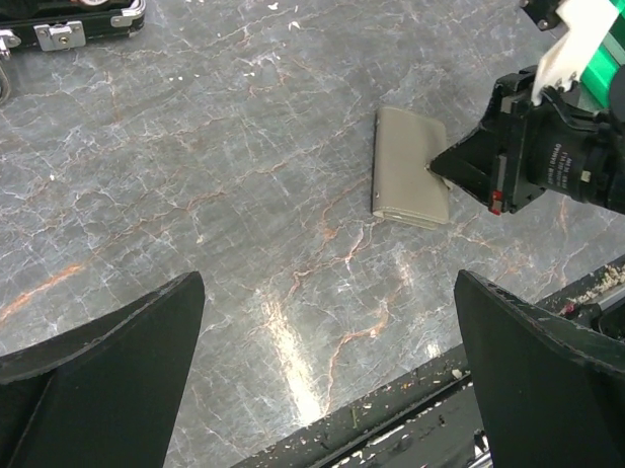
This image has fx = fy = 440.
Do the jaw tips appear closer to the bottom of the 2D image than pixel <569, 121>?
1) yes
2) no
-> 1)
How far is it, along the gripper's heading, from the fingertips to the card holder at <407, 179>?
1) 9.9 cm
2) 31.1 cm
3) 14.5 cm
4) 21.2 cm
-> 4)
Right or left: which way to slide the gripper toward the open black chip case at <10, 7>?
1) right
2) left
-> 2)
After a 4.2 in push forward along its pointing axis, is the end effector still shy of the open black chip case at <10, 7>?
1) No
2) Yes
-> 2)
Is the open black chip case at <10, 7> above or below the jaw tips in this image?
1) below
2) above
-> 2)
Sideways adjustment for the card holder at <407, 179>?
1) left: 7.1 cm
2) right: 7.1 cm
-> 2)
